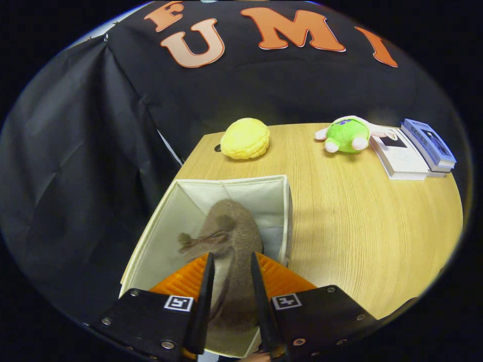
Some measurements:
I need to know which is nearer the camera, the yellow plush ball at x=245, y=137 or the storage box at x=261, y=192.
The storage box.
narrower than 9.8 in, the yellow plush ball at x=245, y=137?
Yes.
